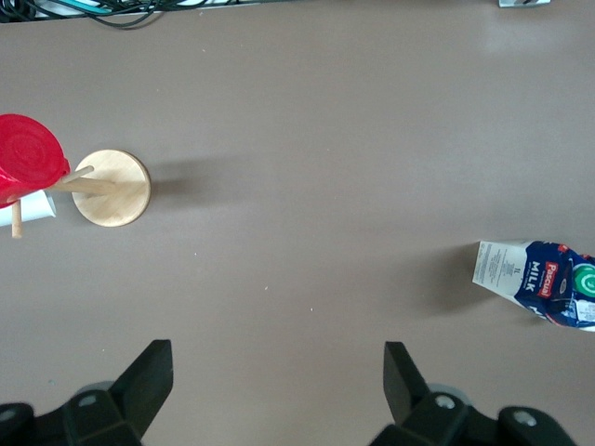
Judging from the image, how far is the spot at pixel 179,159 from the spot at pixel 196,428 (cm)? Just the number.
45.8
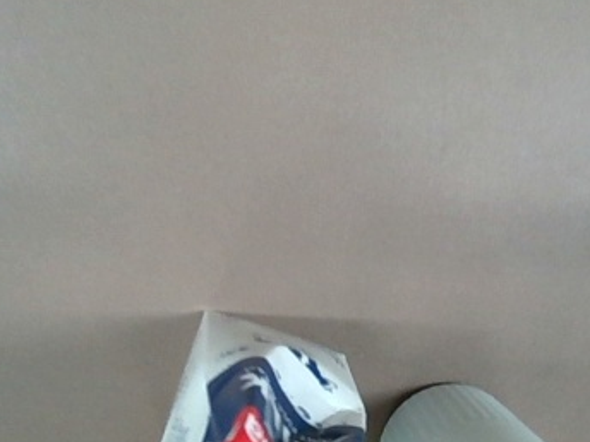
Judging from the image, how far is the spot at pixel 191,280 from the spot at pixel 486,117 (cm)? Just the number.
16.5
